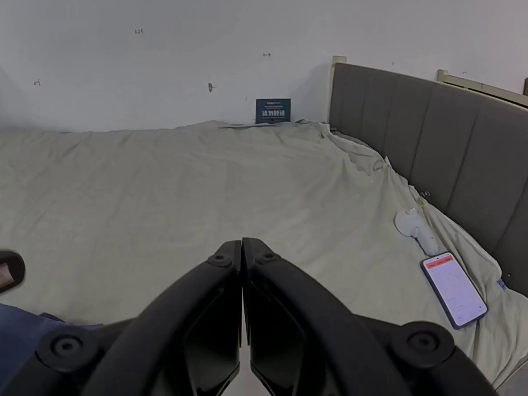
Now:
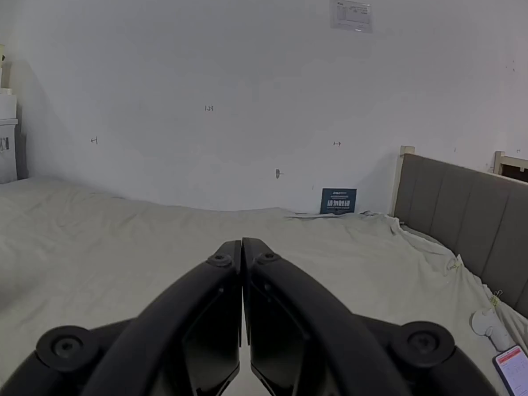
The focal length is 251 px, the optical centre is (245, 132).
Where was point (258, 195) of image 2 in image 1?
[194, 110]
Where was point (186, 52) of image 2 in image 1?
out of view
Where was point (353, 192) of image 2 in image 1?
[287, 102]
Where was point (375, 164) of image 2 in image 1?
[307, 74]
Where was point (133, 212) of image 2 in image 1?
[78, 141]
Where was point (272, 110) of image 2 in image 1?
[200, 26]
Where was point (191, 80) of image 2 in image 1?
[120, 7]
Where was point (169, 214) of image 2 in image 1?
[110, 137]
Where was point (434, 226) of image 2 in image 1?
[362, 130]
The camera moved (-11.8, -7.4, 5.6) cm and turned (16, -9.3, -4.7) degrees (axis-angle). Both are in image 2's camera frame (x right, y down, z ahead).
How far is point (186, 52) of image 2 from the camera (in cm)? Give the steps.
In image 1: out of view, so can't triangulate
Depth ≈ 116.1 cm
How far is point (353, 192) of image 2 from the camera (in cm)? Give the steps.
In image 1: (287, 102)
Lens distortion: too large to triangulate
Depth ≈ 114.1 cm
